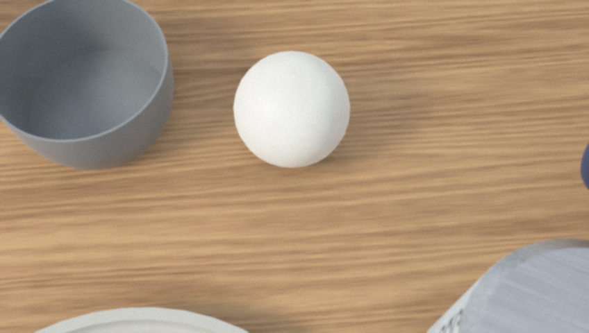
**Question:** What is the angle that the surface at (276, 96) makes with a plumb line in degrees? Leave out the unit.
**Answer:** 67

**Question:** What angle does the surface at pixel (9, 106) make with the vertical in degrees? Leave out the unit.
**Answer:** 8

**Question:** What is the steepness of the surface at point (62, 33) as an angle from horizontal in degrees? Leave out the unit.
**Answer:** 82

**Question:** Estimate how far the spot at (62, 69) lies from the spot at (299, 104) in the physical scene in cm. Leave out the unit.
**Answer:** 14.3

